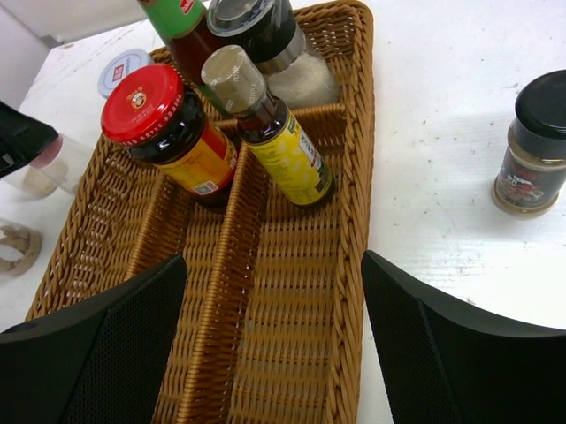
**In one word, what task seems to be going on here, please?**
Organizing

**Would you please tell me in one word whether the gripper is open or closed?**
Open

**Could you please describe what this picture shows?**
A wicker basket with dividers holds several bottles and jars on a white surface, with another small jar to the right and black gripper fingers in the foreground.

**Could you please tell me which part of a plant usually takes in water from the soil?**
The roots

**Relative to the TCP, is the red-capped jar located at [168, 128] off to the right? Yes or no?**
no

